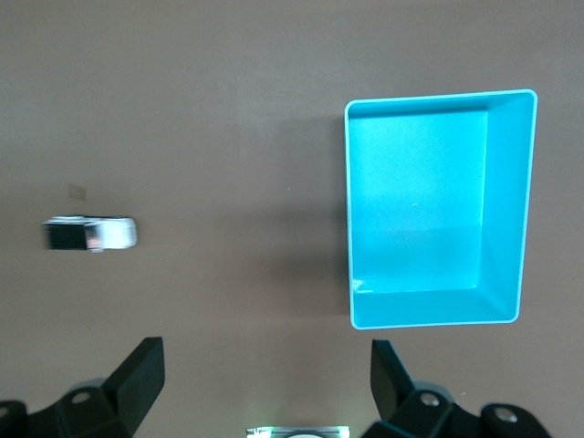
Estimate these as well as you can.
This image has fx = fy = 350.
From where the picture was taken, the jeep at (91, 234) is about 533mm away.
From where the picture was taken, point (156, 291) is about 614mm away.
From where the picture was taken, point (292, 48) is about 523mm away.
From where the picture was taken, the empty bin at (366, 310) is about 545mm away.
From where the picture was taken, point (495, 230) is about 534mm away.
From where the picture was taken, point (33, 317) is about 633mm away.
